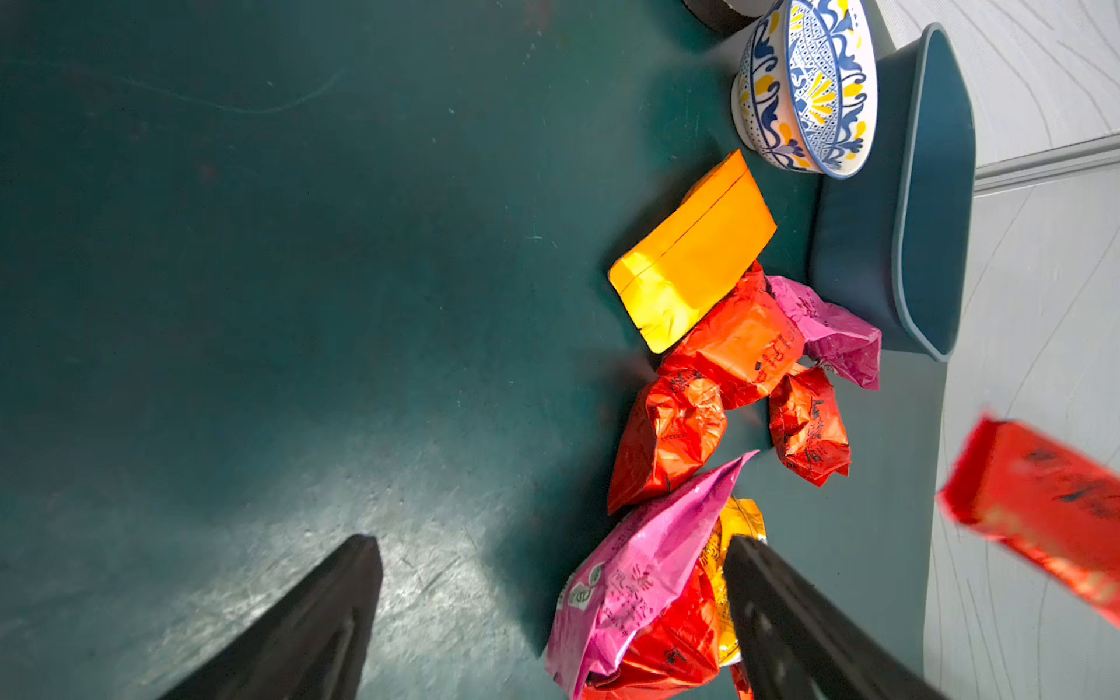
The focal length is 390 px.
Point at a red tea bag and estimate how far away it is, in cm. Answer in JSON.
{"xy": [807, 426], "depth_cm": 27.3}
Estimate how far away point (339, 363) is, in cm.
14.3
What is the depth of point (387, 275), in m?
0.152
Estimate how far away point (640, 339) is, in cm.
22.4
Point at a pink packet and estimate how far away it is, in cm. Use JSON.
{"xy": [842, 339], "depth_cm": 27.2}
